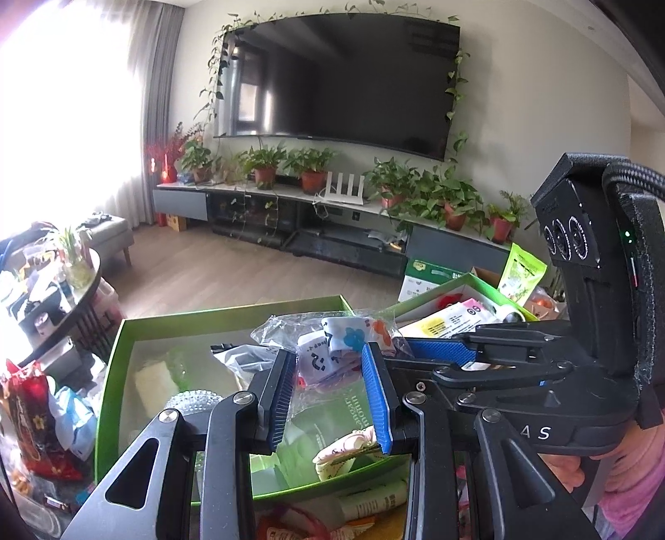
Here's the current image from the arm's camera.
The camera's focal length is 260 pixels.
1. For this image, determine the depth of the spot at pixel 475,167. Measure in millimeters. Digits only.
1241
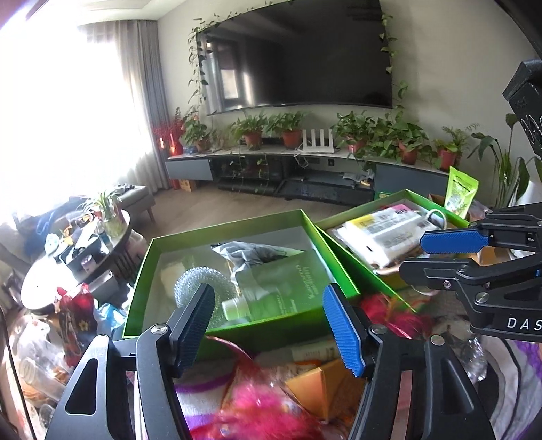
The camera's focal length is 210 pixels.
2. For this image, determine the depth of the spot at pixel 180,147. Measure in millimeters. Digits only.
2251
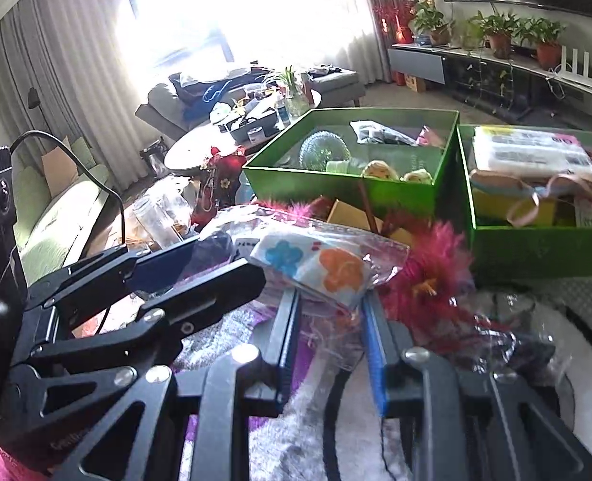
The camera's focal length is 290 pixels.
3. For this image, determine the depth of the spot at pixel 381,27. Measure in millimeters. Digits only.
1923
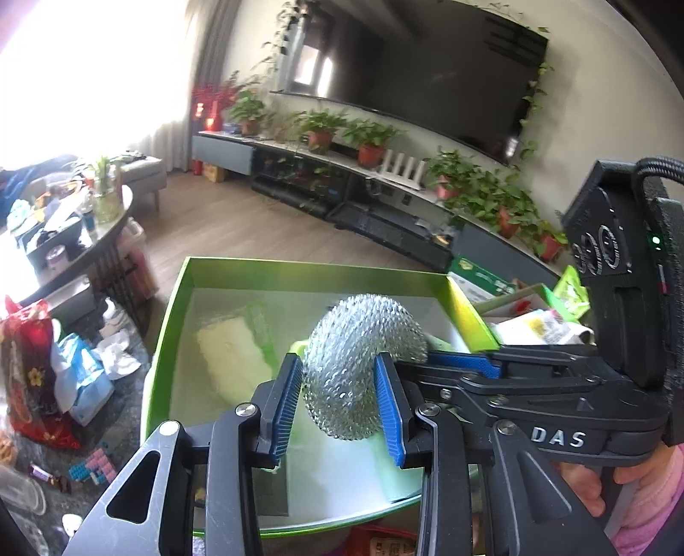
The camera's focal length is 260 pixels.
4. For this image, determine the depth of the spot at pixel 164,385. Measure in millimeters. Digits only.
134
